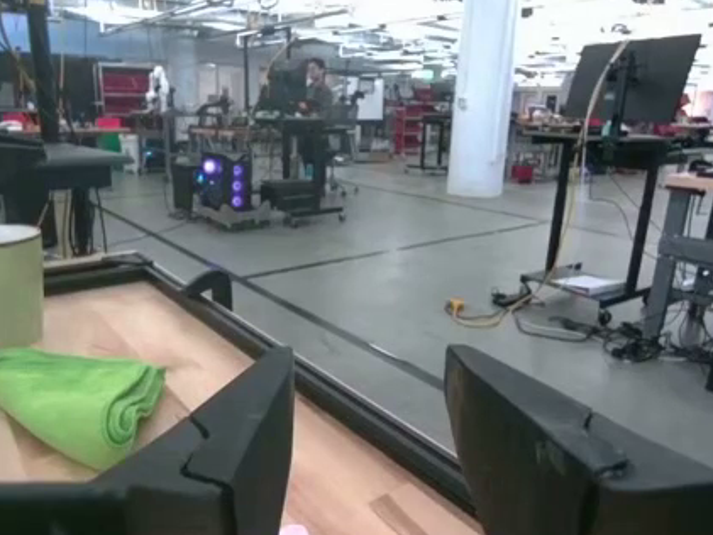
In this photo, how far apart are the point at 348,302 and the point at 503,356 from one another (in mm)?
924

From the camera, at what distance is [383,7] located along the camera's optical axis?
18.888 feet

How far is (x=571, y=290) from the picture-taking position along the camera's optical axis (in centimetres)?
313.2

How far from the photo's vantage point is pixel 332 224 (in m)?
4.892

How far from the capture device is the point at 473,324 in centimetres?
289.3

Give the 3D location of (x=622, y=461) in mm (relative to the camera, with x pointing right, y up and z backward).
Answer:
(30, -22, -63)

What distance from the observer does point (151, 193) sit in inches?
219.81

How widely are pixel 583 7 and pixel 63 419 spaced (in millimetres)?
6229

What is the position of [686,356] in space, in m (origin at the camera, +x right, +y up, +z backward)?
(1.509, -0.409, -2.617)

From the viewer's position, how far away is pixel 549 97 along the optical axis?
5854 mm

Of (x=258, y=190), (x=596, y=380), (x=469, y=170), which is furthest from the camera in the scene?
(x=469, y=170)

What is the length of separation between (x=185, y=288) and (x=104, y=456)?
0.340 m

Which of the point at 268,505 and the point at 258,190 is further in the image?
the point at 258,190

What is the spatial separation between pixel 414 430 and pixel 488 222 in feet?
16.144

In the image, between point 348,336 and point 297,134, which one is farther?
point 297,134

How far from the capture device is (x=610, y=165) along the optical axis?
2847mm

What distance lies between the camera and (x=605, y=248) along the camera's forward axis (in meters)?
4.074

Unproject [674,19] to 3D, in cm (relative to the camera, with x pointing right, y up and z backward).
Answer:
(281.4, 220.3, -506.0)

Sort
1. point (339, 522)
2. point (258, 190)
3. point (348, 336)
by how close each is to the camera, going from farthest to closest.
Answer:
point (258, 190), point (348, 336), point (339, 522)

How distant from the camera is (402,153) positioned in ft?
20.606

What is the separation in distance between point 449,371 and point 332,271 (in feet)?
11.539

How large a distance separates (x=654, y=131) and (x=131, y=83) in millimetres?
4380

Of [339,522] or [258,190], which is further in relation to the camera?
[258,190]
